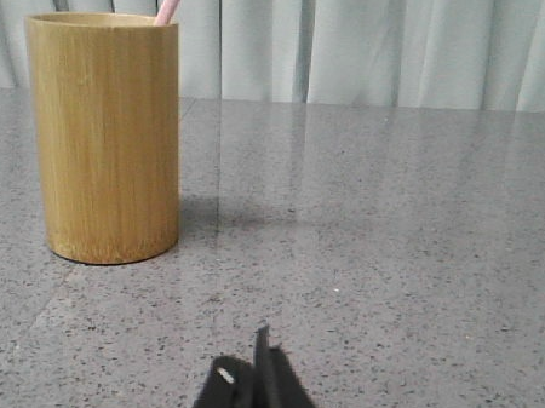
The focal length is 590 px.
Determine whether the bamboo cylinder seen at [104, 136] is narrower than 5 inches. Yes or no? yes
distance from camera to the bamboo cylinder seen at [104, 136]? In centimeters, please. 31.3
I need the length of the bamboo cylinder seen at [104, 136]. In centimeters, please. 14.8
